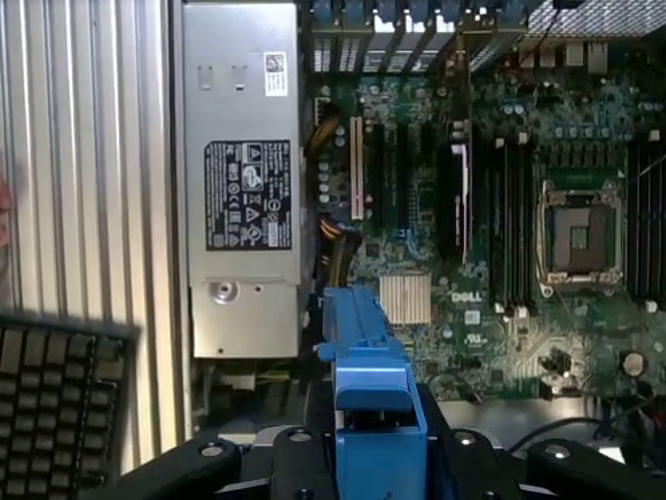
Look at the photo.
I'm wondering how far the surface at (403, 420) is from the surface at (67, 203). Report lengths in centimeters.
Straight line: 44.7 centimeters.
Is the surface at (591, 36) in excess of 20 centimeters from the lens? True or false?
true
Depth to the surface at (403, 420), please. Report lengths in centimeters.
Roughly 12.1 centimeters from the viewpoint.
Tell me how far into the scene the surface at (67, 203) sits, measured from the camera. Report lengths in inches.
Its depth is about 18.7 inches.
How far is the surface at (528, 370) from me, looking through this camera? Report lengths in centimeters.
About 47.3 centimeters from the camera.
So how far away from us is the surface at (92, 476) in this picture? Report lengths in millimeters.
About 461 millimeters.
